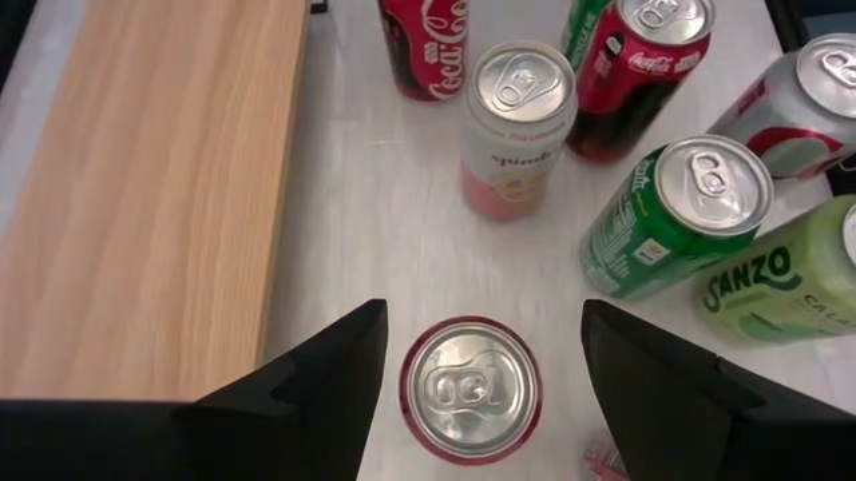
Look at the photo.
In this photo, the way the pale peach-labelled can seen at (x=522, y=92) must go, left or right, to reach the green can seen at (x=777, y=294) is right.
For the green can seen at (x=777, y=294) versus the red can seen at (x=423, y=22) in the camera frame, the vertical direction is down.
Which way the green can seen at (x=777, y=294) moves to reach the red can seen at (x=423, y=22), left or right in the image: left.
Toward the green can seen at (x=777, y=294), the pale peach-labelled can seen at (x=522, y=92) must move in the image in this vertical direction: down.
